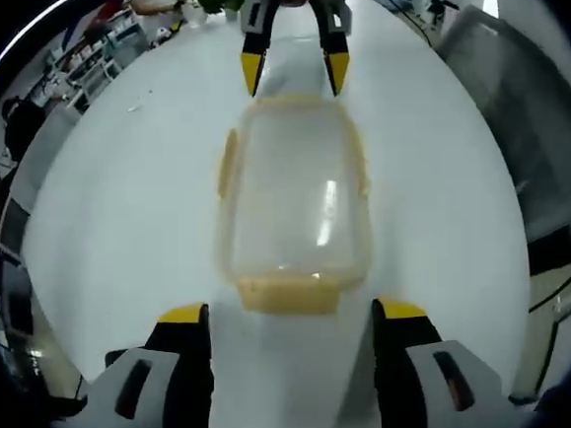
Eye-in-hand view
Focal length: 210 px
camera range to the white round table at pixel (x=119, y=186) - 204 millimeters.
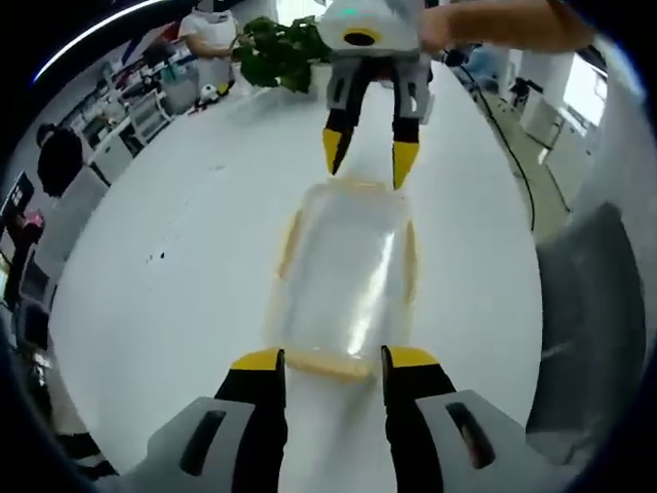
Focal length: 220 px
camera range to the point at (x=489, y=270) - 235 millimeters.
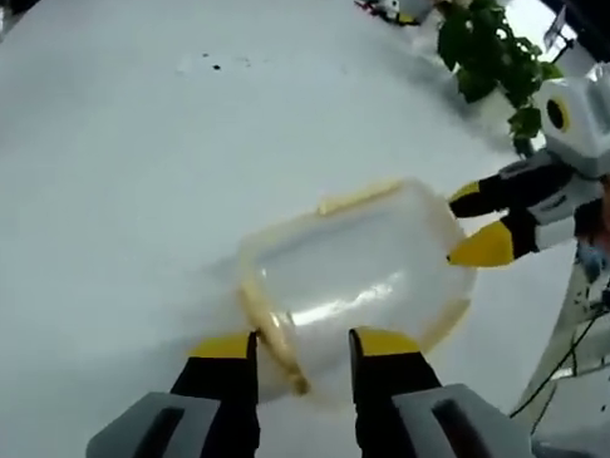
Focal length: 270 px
camera range to the leafy green plant at pixel (x=487, y=50) - 350 millimeters.
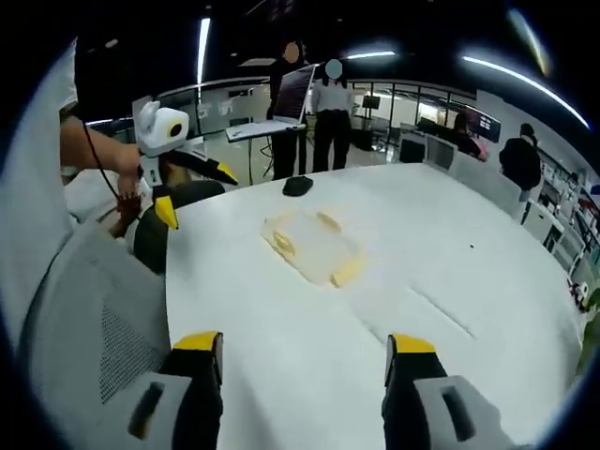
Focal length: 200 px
camera range to the container at pixel (x=312, y=246) - 334 millimeters.
